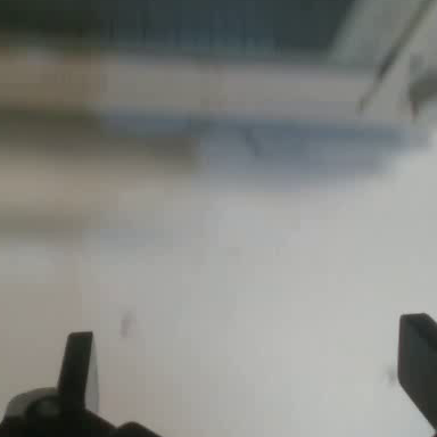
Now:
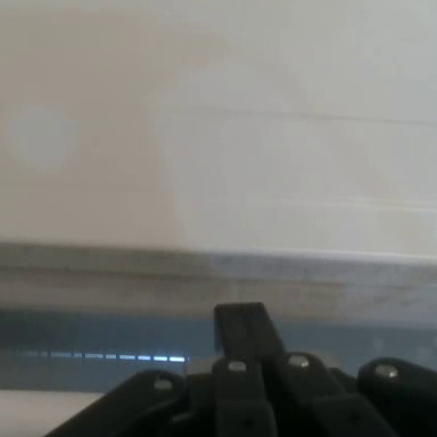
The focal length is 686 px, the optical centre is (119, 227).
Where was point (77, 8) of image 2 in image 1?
out of view
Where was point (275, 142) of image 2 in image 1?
out of view
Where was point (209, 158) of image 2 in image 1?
out of view
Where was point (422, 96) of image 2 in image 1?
out of view
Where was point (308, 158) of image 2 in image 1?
out of view
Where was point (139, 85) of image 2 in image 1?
out of view
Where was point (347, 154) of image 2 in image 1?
out of view
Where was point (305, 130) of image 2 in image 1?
out of view
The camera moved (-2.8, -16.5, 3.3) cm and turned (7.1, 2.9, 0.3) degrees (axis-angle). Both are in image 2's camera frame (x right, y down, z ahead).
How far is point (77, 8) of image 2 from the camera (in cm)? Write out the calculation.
Same point in image 1: out of view, so can't triangulate
Depth by eye ≈ 24.6 cm
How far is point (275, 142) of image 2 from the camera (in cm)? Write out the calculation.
Same point in image 1: out of view, so can't triangulate
Depth by eye ≈ 22.9 cm
